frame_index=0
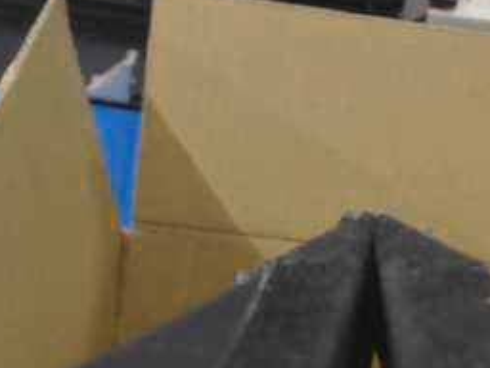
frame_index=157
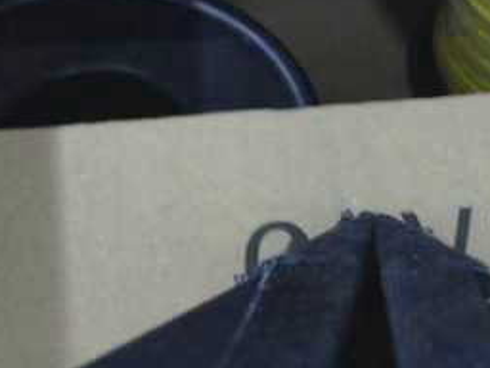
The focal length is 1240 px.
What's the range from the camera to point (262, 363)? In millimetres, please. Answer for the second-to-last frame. 105 millimeters
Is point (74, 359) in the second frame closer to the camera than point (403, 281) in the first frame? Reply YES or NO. NO
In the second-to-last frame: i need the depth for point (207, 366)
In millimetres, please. 108 millimeters
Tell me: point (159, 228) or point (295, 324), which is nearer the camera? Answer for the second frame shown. Point (295, 324)
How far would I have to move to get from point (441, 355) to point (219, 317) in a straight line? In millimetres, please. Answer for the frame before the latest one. 27 millimeters
